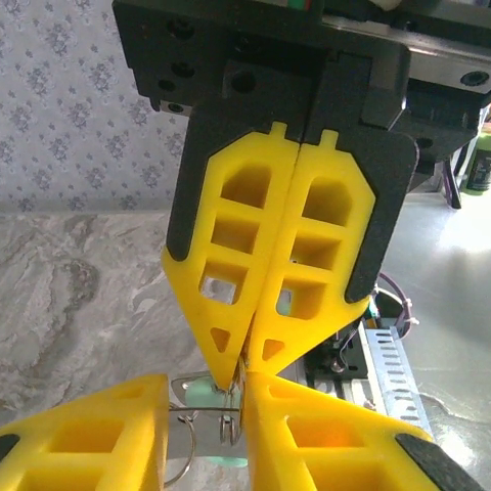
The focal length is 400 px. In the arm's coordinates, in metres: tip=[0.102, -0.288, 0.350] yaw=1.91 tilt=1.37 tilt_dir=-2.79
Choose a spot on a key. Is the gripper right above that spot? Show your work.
Key: pixel (209, 394)
Going straight down, the gripper lands: below the image
Offset right in the image: about 0.000 m
Offset up in the image: about 0.007 m
Image right, in the arm's axes = (cos(yaw), sin(yaw)) = (cos(1.91), sin(1.91)) = (-0.333, 0.943)
Image up, in the arm's axes = (-sin(yaw), cos(yaw)) = (-0.943, -0.333)
Move = offset right * image right + offset up * image up = 0.000 * (-0.333, 0.943) + 0.007 * (-0.943, -0.333) = (-0.007, -0.002) m
Target = tip + move = (0.102, -0.288) + (-0.007, -0.002) = (0.095, -0.290) m
Distance to move = sqrt((-0.007)^2 + (-0.002)^2) = 0.007 m
Lined up (within 0.02 m)? 0.007 < 0.02, so yes
